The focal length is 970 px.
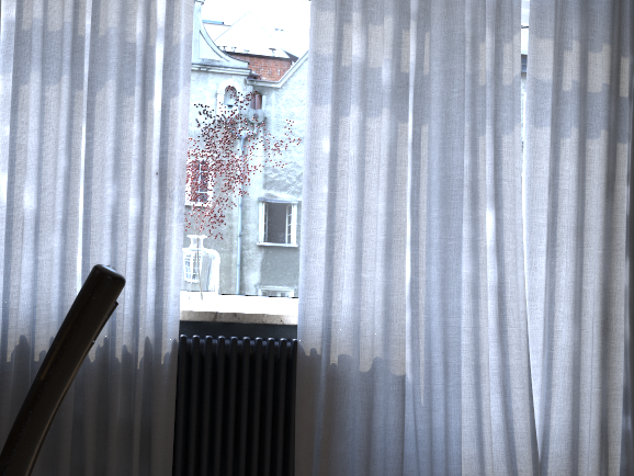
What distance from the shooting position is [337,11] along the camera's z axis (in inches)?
146

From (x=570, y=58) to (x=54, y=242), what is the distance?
211 cm

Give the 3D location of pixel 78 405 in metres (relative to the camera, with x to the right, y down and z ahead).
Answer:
(-0.83, 0.59, 3.40)

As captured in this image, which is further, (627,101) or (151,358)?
(627,101)

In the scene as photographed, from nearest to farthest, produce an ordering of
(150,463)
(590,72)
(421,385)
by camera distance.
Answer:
1. (150,463)
2. (421,385)
3. (590,72)

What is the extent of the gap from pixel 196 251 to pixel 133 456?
80cm

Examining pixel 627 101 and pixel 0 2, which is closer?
pixel 0 2

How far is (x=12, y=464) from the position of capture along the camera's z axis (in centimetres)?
78

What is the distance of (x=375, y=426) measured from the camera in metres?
3.62

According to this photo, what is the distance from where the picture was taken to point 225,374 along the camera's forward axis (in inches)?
144

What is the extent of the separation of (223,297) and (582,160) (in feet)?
5.05

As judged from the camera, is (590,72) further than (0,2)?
Yes

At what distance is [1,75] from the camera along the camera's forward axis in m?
3.43

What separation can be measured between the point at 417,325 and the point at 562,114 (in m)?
1.03

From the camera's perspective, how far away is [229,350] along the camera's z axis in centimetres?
358

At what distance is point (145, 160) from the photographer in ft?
11.4

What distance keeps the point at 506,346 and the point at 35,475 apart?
1.77 metres

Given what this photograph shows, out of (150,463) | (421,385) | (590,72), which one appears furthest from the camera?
(590,72)

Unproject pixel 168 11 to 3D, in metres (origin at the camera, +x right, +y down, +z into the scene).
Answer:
(-0.52, -0.80, 3.55)

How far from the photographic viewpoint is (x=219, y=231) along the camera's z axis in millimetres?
3952

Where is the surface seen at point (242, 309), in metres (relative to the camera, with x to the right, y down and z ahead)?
(-0.30, 0.29, 3.92)

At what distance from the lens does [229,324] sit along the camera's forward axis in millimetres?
3713

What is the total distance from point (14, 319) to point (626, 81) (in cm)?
253
